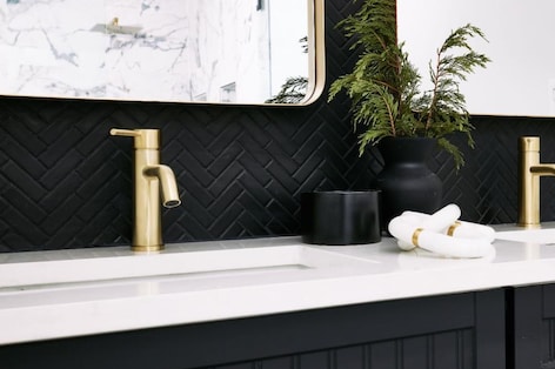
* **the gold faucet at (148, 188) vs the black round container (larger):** The gold faucet.
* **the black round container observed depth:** 5.1ft.
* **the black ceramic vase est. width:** 0.4ft.
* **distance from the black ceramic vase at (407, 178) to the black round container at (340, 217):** 0.5ft.
